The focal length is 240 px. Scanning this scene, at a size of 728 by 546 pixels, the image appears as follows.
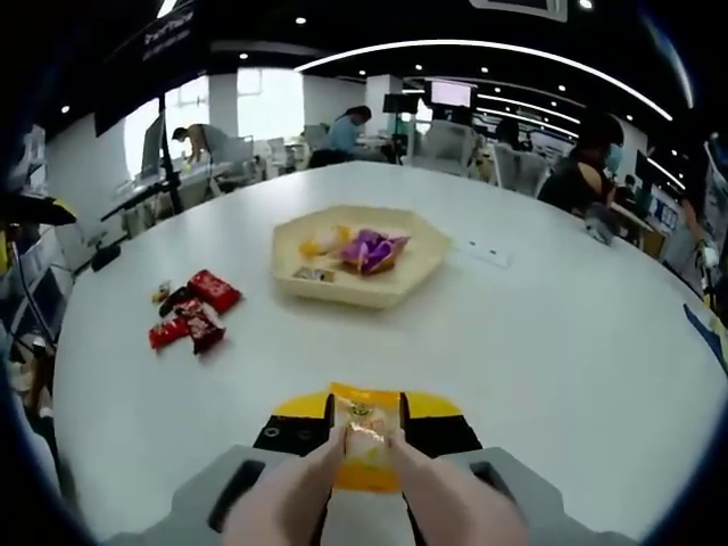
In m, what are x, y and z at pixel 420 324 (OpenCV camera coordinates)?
(0.044, 0.037, 0.198)

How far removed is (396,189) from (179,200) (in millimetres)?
834

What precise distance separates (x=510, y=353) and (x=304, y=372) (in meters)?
0.16

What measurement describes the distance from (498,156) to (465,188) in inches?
12.69

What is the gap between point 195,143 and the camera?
2237 millimetres

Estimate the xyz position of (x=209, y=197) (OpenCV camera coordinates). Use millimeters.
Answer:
(-1692, -900, 2062)

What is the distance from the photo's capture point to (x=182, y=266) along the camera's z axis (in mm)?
275

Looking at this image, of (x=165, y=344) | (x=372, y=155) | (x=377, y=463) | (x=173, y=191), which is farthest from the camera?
(x=372, y=155)

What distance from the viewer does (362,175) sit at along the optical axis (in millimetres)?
717

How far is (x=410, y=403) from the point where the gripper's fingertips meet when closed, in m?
0.04

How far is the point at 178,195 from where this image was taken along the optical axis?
0.68 meters

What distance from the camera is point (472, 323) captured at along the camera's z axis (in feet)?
0.65

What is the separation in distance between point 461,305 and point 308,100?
243.62 inches

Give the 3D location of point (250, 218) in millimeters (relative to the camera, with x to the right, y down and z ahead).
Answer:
(-225, -120, 413)

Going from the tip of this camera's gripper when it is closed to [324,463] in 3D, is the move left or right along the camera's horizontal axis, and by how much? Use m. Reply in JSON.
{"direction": "left", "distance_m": 0.025}

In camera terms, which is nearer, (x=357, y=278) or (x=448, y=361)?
(x=448, y=361)

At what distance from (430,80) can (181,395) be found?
3.01 meters

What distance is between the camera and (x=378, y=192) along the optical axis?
537 mm

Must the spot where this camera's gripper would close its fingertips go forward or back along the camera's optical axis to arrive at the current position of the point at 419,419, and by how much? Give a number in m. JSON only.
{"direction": "back", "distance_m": 0.048}

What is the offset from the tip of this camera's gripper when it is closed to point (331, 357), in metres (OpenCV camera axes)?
(-0.038, 0.001, 0.043)

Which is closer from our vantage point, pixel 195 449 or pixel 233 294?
pixel 195 449

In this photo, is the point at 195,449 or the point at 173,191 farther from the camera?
the point at 173,191

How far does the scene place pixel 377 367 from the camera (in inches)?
6.43

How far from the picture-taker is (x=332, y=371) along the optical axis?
16.1 cm

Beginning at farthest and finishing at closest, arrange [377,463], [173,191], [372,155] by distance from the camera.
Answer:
[372,155] → [173,191] → [377,463]

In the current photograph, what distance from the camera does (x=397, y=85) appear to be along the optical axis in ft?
15.41

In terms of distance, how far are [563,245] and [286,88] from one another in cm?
589.5
